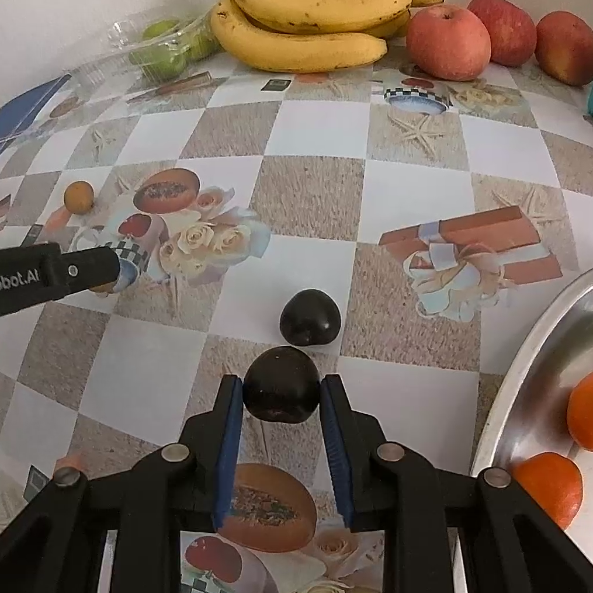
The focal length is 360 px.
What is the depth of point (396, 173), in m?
0.196
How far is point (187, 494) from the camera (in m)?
0.069
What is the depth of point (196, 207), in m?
0.216
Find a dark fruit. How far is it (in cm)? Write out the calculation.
Position in the image: (280, 383)
Opposite edges: (281, 346), (281, 422)
Size in pixels = 422 - 346 = 76 px
True size ≈ 2.7 cm
Depth = focal length * true size / size in pixels = 360 * 2.7 / 76 = 12.8 cm
